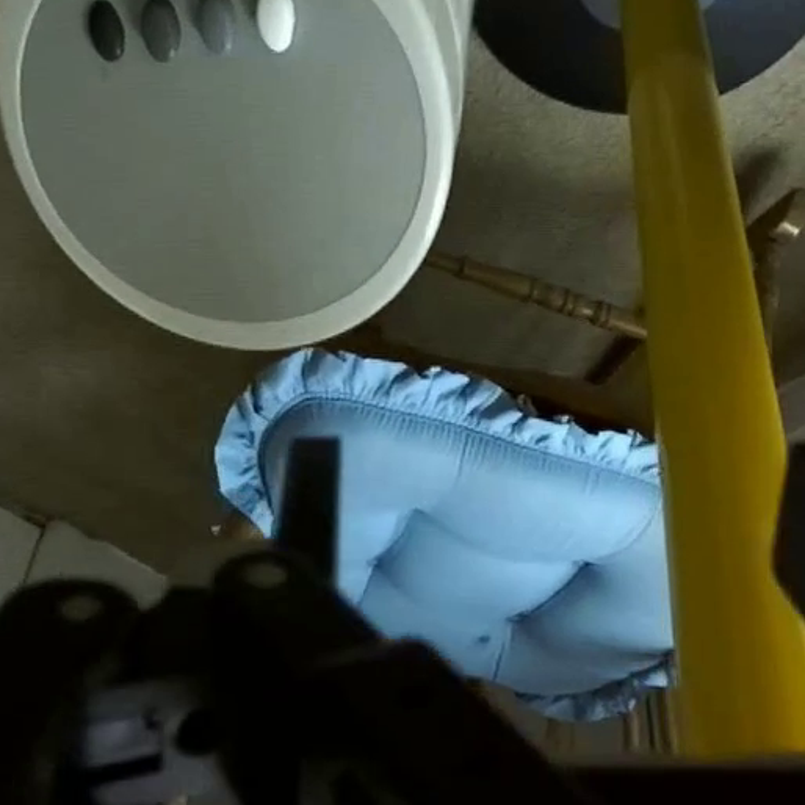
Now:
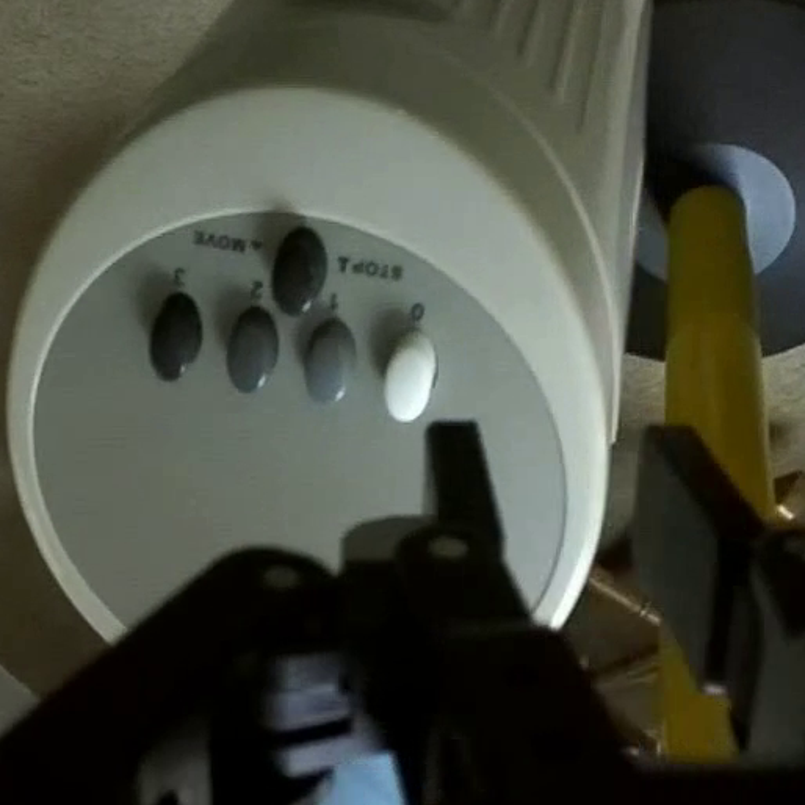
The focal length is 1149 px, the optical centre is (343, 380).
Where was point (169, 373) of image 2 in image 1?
[111, 57]
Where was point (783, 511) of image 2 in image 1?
[787, 230]
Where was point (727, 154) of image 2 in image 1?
out of view
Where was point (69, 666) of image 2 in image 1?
[181, 538]
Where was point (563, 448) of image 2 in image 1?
[403, 48]
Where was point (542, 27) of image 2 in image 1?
out of view
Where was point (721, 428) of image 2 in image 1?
[673, 131]
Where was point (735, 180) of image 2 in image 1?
out of view
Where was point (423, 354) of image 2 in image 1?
out of view
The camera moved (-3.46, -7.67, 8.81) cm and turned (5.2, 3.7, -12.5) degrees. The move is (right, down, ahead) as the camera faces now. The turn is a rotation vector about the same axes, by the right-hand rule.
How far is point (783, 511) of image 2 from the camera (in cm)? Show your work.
Match in image 1: (787, 230)
Lens distortion: small
With the camera's turn undone = (787, 230) rotated by (-5.2, -3.7, 12.5) degrees = (713, 425)
Shift in y = 425 - 511 = -86 px
Pixels from centre = 425 - 380 = 45 px
Depth = (focal length × move down - pixels from centre × move ahead) / shift = (1149 × (-7.67) - 45 × 8.81) / (-86) = (-8812.83 - 396.45) / (-86) = -9209.28 / (-86) = 107.1 cm
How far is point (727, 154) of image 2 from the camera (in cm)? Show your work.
Match in image 1: out of view, so can't triangulate
Estimated depth ≈ 89.6 cm
